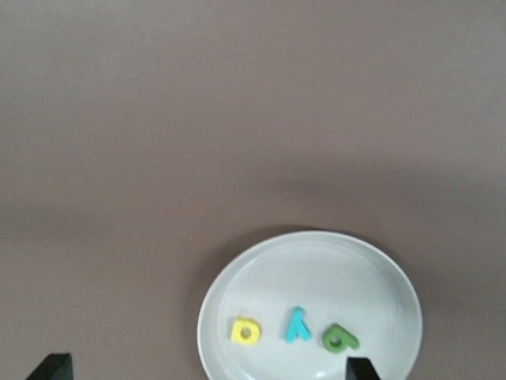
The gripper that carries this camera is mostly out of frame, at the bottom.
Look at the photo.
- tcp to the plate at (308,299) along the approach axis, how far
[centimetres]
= 25.3
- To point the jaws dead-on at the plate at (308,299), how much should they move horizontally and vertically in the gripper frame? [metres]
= right 0.072; down 0.062
